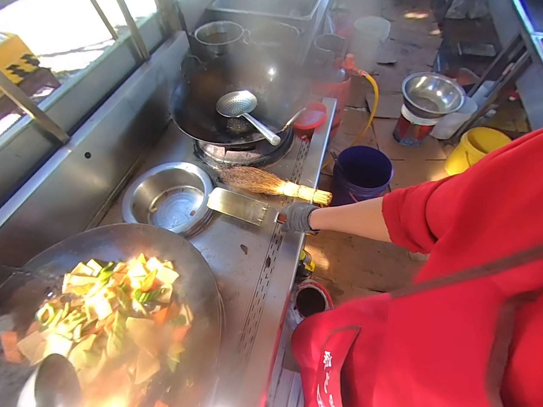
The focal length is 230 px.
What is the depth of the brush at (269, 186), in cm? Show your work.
Edge pixels: (221, 171), (331, 200)
Actual size across the view ~ 38.7 cm
Apparent size = sqrt((331 - 221)**2 + (200 - 171)**2) = 114 px
Distance from the camera = focal length * actual size / apparent size = 230 * 38.7 / 114 = 78.1 cm
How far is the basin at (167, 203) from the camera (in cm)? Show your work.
Edge pixels: (121, 212), (212, 212)
Actual size across the view ~ 32.6 cm
Apparent size = 212 - 121 = 91 px
Distance from the camera = focal length * actual size / apparent size = 230 * 32.6 / 91 = 82.4 cm
